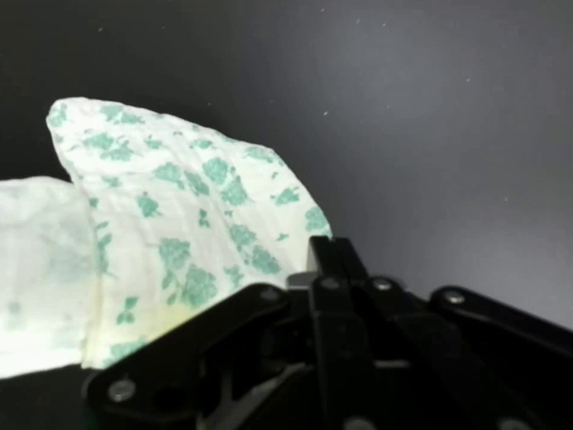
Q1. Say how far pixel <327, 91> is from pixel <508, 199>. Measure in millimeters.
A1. Roughly 144 mm

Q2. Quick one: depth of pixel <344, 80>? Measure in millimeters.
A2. Roughly 261 mm

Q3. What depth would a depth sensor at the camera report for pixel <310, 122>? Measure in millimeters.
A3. Roughly 265 mm

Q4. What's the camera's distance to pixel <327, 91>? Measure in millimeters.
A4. Roughly 261 mm

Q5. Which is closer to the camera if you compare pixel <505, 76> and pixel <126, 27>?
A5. Pixel <126, 27>

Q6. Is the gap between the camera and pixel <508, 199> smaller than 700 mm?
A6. Yes

